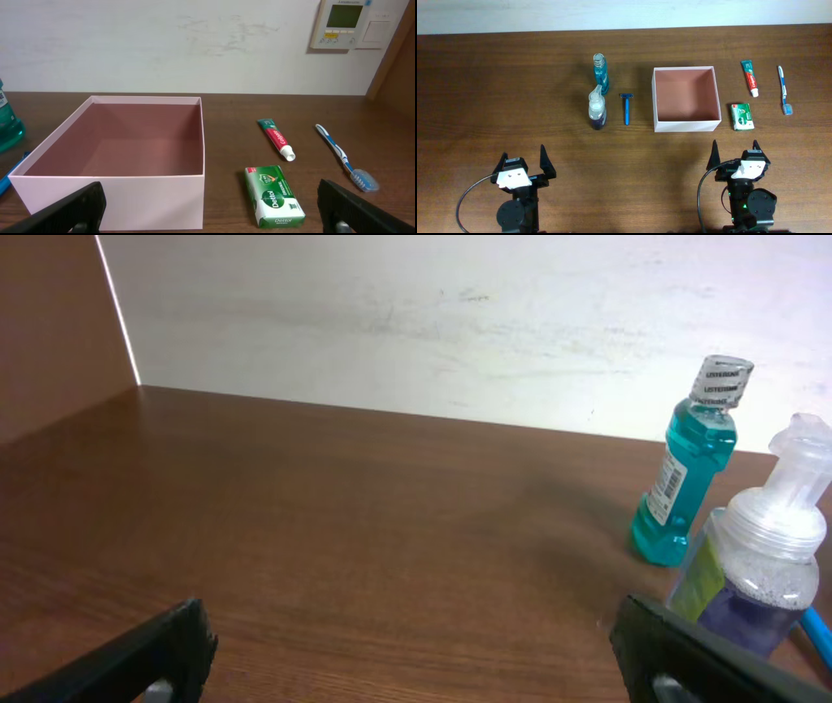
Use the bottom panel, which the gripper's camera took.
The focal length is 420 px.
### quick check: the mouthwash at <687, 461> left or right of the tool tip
right

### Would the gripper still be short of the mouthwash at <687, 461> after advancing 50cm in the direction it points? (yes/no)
no

